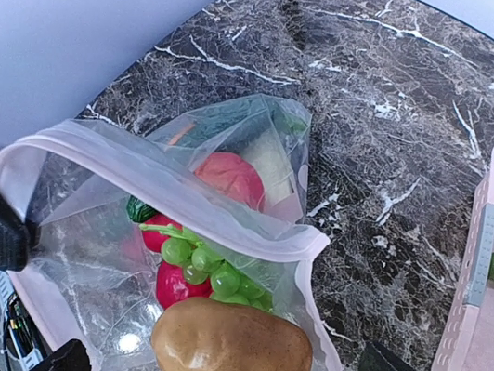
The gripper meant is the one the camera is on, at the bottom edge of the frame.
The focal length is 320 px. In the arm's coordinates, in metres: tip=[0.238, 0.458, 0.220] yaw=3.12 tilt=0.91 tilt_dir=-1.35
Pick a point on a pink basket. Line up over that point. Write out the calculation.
Pink basket: pixel (480, 364)
Spot straight below the gripper: (258, 355)
Error right in the picture ≈ 0.183 m
Error up in the picture ≈ -0.046 m
Picture right, in the arm's axes = (cos(yaw), sin(yaw)) = (cos(3.12), sin(3.12)) = (-1.000, 0.022)
Picture up, in the arm's axes = (-sin(yaw), cos(yaw)) = (-0.022, -1.000)
Move = error right × picture right + error up × picture up = 0.183 × (-1.000, 0.022) + (-0.046) × (-0.022, -1.000) = (-0.182, 0.050) m
Target = tip + move = (0.238, 0.458) + (-0.182, 0.050) = (0.056, 0.508) m
Distance to move = √((-0.182)² + 0.050²) = 0.189 m
Lined up before the move (within 0.02 m)? 0.189 ≥ 0.02, so no
